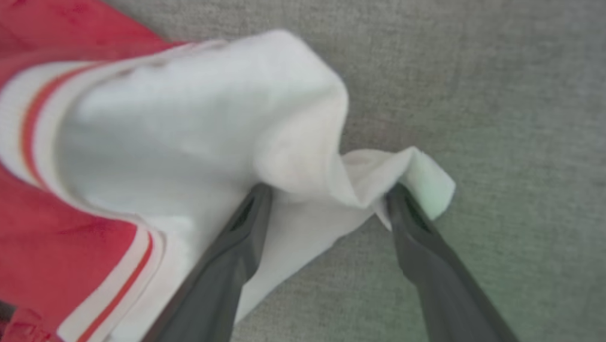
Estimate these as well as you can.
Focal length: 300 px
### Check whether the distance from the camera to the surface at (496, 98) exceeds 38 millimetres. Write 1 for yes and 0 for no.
1

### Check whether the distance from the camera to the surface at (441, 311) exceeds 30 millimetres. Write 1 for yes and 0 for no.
1

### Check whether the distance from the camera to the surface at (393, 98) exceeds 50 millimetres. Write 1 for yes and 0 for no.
1

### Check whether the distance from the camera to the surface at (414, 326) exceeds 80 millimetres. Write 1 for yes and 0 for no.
1

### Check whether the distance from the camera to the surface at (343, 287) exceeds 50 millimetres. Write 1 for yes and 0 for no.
1

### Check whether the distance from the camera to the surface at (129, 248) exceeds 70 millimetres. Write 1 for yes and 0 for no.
1

